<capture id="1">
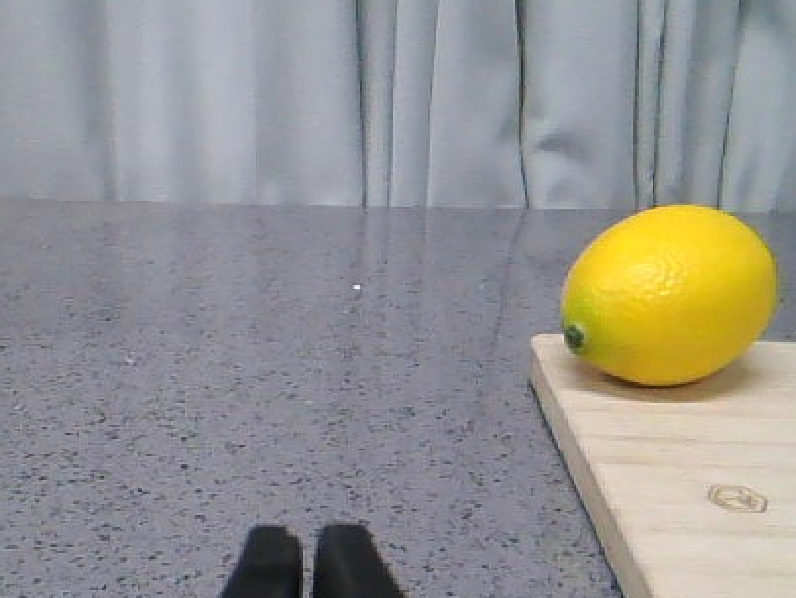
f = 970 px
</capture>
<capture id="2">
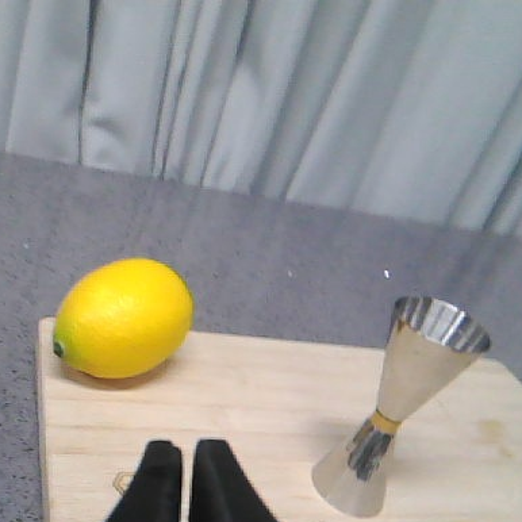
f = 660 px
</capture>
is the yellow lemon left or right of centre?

Left

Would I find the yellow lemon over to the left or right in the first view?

Right

